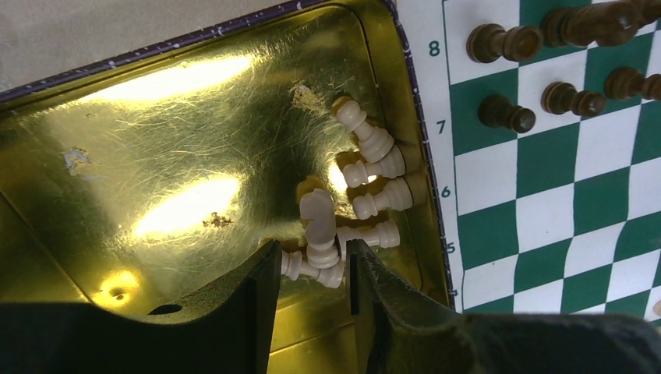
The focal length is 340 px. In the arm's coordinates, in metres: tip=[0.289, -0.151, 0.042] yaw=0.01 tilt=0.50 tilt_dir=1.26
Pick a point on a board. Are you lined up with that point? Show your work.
Board: at (549, 191)
Where the gripper would land: (315, 235)
Offset right in the image: about 0.140 m
Offset up in the image: about 0.008 m
Image right, in the arm's axes = (cos(yaw), sin(yaw)) = (cos(0.01), sin(0.01)) = (1.000, 0.010)
Image up, in the arm's axes = (-sin(yaw), cos(yaw)) = (-0.010, 1.000)
Move = offset right * image right + offset up * image up = 0.140 * (1.000, 0.010) + 0.008 * (-0.010, 1.000) = (0.140, 0.009) m
Goal = tip + move = (0.289, -0.151) + (0.140, 0.009) = (0.429, -0.142) m
Distance to move = sqrt(0.140^2 + 0.009^2) = 0.140 m
Lined up (within 0.02 m)? 0.140 >= 0.02, so no
